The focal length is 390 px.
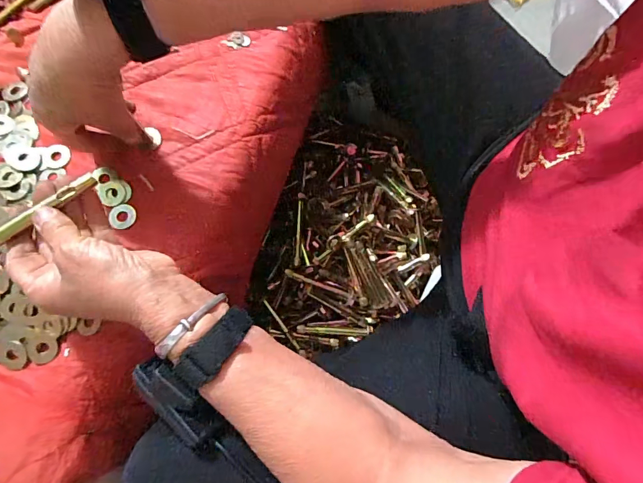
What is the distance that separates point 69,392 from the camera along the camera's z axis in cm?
32.0

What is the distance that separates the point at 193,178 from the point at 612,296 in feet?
1.10

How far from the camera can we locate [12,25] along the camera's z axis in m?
0.41

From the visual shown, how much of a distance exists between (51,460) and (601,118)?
0.45 meters

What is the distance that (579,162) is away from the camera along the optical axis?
22.3 centimetres

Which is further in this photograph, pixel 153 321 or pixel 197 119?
pixel 197 119

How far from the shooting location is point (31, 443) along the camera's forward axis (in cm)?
31.3

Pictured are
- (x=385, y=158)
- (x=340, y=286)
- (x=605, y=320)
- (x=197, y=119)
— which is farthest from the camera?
(x=385, y=158)

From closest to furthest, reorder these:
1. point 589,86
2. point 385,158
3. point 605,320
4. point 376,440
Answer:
point 605,320 < point 589,86 < point 376,440 < point 385,158

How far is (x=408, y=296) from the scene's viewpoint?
0.58 m

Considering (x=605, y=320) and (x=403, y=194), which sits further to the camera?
(x=403, y=194)

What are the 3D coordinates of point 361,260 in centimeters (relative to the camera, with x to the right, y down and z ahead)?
(5.5, 2.7, 53.1)

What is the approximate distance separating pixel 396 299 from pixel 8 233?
1.429ft

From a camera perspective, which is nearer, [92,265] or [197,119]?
[92,265]

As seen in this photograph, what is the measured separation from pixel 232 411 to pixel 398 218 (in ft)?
1.37

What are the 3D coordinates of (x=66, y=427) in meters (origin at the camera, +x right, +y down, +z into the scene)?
(-0.208, 0.152, 0.316)

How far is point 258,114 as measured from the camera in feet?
1.30

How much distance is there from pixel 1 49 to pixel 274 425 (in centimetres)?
47.3

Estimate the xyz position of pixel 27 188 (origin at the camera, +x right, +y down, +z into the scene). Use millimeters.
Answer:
(-276, -50, 363)

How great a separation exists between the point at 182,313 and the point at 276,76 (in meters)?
0.27

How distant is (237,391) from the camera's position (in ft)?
0.82

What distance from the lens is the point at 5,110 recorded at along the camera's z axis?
1.274 ft

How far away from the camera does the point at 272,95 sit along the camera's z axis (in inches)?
15.93
